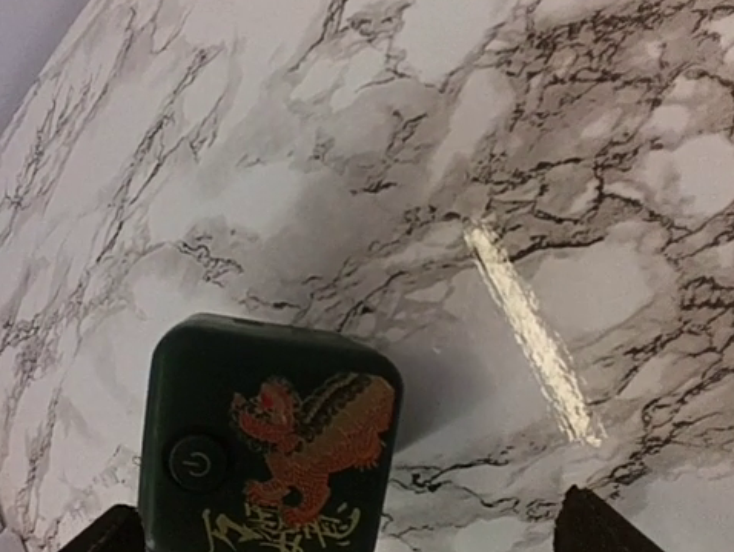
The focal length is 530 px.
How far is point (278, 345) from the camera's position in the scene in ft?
0.36

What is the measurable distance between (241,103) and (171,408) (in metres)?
0.15

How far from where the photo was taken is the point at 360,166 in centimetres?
17.8

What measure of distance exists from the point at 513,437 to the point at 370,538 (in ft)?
0.16

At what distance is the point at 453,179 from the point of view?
0.523ft

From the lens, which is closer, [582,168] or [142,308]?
[582,168]

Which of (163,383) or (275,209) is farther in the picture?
(275,209)

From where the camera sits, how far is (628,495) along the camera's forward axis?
0.395ft

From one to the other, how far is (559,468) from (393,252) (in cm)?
8.2

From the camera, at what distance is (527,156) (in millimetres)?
148

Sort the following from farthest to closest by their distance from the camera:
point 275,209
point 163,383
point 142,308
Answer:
point 142,308
point 275,209
point 163,383

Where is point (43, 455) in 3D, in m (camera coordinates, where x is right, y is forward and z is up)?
(-0.202, 0.278, -0.115)

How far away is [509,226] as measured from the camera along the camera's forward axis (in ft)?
0.49

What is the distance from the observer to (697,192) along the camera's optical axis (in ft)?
0.40

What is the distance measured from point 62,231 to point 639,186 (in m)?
0.31

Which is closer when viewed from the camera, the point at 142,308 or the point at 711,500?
the point at 711,500

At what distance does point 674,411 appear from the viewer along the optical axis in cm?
11.8

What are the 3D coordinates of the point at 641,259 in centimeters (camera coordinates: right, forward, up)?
(7.3, 12.8, 0.4)

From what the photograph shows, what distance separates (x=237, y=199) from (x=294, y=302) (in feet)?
0.17

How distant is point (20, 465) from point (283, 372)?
312 mm

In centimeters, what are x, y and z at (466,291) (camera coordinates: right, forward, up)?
(2.9, 15.3, -0.4)

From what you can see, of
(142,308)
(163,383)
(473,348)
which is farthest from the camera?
(142,308)

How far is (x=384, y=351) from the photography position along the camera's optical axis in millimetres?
164
